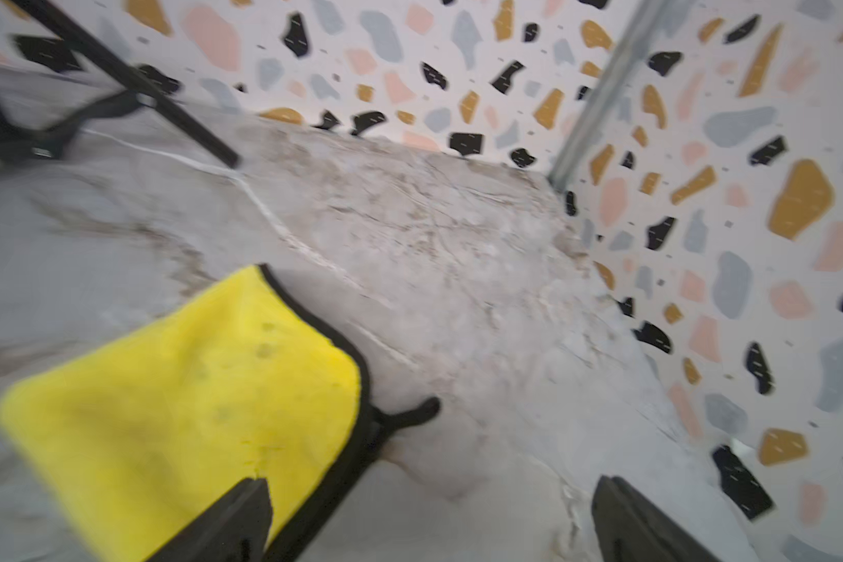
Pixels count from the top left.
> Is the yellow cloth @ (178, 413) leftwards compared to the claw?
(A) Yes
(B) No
A
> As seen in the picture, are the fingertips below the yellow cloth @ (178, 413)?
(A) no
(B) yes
B
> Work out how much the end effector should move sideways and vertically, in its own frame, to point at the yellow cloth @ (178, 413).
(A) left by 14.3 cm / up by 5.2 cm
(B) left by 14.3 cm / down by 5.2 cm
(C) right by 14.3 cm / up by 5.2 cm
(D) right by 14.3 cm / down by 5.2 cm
B
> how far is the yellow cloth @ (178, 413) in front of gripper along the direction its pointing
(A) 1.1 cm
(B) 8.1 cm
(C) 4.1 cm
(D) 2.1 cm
B
